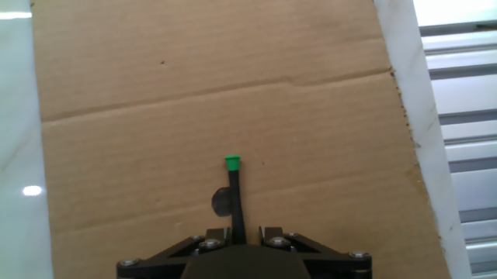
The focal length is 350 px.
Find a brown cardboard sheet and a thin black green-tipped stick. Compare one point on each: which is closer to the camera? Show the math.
Brown cardboard sheet: pixel (185, 82), depth ≈ 28.7 cm
Thin black green-tipped stick: pixel (238, 236), depth ≈ 25.9 cm
Comparison: 25.9 < 28.7
Closer to the camera: thin black green-tipped stick
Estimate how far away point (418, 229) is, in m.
0.271
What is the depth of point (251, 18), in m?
0.298
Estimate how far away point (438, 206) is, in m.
0.279
